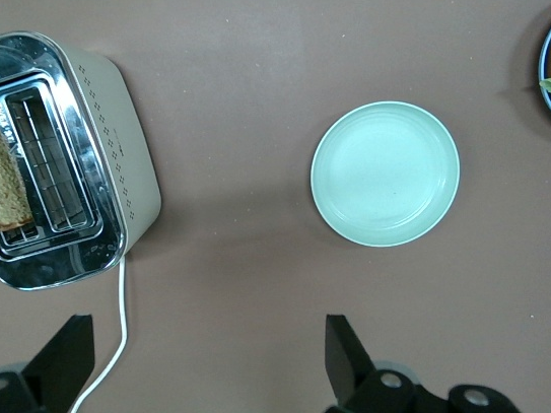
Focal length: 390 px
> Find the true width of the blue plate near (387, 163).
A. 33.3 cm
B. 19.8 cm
B
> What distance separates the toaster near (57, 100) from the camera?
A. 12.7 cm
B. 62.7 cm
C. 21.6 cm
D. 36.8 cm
D
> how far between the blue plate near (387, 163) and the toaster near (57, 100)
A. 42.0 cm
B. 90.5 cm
A
